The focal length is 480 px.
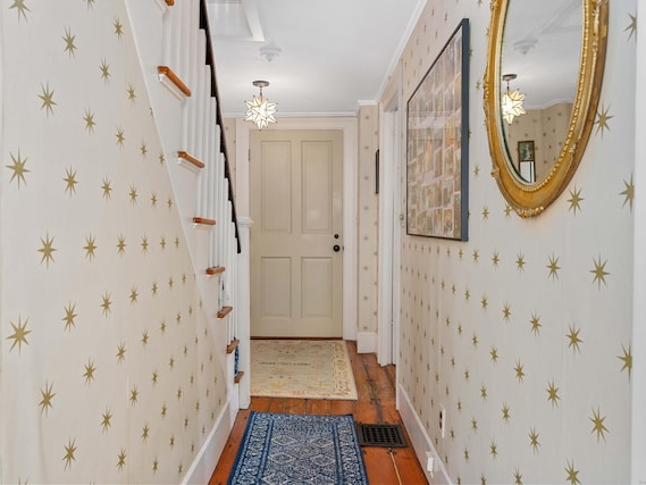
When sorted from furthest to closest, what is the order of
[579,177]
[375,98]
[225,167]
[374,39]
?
[375,98]
[374,39]
[225,167]
[579,177]

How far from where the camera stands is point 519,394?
1.25 metres

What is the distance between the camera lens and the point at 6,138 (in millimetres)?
769

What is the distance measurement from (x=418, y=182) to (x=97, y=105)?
1705mm

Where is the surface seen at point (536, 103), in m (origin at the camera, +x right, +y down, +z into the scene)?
(0.50, -0.32, 1.14)

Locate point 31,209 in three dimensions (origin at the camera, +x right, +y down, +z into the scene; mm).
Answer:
(-508, -57, 833)

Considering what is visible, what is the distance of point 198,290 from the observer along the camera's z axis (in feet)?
6.44

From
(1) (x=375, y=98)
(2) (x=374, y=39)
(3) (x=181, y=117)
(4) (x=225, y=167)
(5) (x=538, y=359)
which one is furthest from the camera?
(1) (x=375, y=98)

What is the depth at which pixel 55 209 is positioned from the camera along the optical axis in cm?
91

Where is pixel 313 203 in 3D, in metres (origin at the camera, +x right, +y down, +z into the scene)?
(-0.09, -0.39, 4.85)

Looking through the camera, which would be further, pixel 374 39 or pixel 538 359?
pixel 374 39

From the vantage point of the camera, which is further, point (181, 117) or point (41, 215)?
point (181, 117)

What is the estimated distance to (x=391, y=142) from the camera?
3.90 meters

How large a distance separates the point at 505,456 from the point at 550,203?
0.73 m

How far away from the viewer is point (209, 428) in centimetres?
215

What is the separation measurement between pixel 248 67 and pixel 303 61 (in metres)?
0.42

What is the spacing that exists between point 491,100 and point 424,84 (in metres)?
1.01

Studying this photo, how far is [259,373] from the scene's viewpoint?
147 inches

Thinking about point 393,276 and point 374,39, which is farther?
point 393,276

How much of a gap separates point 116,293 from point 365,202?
11.0ft

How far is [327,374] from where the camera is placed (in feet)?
12.2

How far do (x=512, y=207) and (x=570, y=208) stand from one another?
29cm

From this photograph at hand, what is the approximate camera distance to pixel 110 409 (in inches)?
45.9
